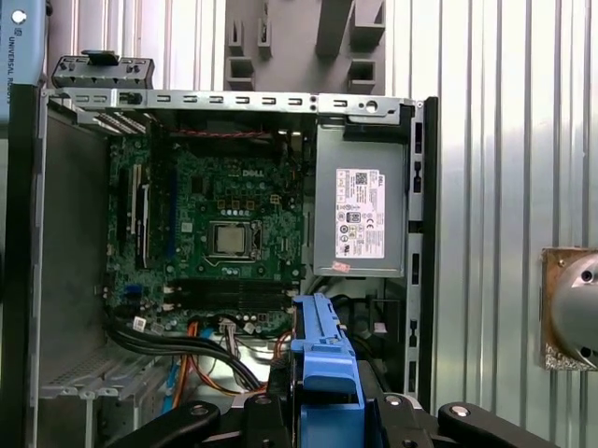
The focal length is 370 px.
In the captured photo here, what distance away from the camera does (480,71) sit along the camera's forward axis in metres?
0.486

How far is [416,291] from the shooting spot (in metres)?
0.312

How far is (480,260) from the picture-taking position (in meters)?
0.483

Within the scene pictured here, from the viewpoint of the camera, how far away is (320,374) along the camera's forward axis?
0.121 m

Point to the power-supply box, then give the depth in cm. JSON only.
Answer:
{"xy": [360, 215], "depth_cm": 32.2}

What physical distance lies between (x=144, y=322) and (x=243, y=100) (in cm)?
25.1

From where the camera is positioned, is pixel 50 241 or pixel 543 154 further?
pixel 543 154

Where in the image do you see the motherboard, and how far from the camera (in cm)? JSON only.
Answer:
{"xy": [225, 234], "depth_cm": 45.7}

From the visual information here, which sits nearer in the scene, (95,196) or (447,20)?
(95,196)

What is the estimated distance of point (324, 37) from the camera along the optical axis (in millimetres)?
436

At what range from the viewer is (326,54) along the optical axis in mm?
475

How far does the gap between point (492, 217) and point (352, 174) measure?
26.5 cm

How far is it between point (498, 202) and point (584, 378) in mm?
260

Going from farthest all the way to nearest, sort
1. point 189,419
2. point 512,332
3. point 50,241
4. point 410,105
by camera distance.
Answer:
point 512,332 → point 50,241 → point 410,105 → point 189,419

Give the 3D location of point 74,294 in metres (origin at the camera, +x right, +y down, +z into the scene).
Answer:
(-0.244, 0.071, 0.397)

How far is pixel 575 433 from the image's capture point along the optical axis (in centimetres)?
48.4

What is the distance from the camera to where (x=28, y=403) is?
1.009ft

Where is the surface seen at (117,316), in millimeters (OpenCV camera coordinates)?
(-218, 106, 440)

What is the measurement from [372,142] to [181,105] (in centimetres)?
16.5
